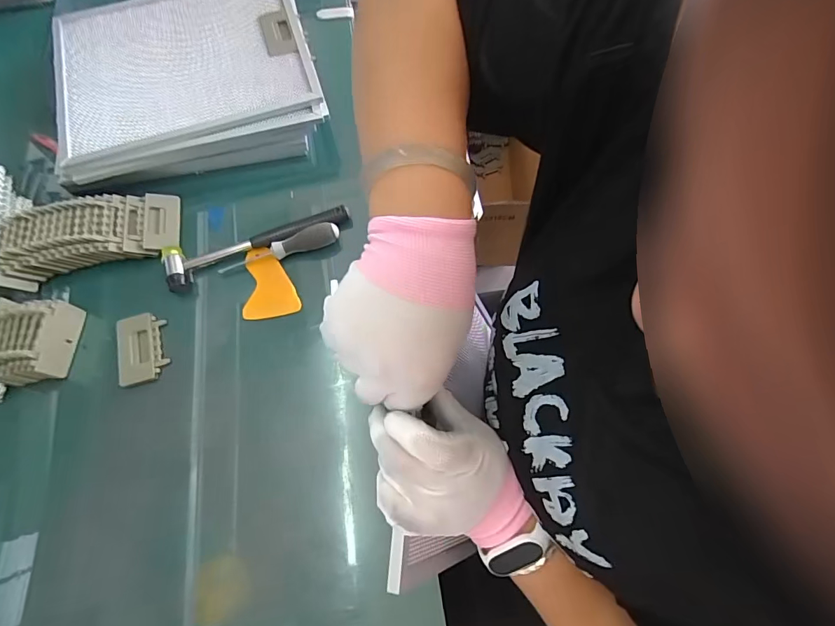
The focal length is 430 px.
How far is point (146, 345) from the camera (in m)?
0.518
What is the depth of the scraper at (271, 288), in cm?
55.4
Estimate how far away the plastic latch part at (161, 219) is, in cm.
58.3
